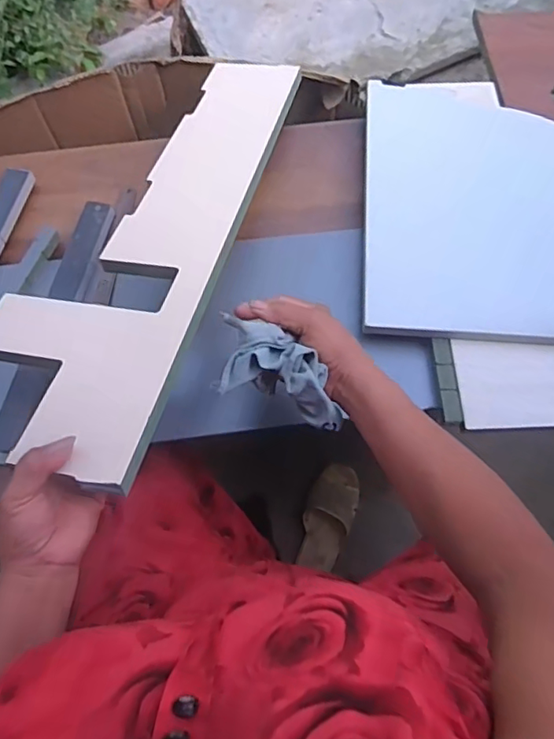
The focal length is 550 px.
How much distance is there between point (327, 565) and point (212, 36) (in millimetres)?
1408

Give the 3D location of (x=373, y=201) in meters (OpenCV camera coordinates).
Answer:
(0.113, -0.197, 0.644)

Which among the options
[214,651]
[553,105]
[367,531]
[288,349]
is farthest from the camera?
[367,531]

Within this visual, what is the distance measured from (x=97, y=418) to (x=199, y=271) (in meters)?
0.16

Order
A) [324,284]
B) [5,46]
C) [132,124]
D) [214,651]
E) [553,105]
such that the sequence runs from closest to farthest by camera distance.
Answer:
1. [214,651]
2. [324,284]
3. [553,105]
4. [132,124]
5. [5,46]

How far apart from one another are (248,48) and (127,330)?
4.350 ft

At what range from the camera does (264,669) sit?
0.26 metres

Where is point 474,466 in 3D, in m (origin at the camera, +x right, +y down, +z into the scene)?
(0.143, 0.070, 0.401)

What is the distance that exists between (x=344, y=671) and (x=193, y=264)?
14.60 inches

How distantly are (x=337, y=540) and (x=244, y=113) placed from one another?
0.78 metres

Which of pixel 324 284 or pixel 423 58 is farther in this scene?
pixel 423 58

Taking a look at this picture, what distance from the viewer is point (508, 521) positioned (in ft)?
1.22

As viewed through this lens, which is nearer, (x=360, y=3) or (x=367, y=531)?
(x=367, y=531)

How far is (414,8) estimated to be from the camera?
60.09 inches

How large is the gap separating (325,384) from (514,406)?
0.720 feet

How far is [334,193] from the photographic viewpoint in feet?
2.27

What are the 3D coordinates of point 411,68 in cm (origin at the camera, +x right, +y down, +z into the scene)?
(35.2, -78.6, 143.7)

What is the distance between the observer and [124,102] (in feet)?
2.74

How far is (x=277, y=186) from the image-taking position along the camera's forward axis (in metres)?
0.70

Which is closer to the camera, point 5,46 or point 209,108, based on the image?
point 209,108

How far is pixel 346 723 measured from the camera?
23.1 centimetres

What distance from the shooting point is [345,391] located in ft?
1.54

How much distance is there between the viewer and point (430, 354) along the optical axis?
1.955ft
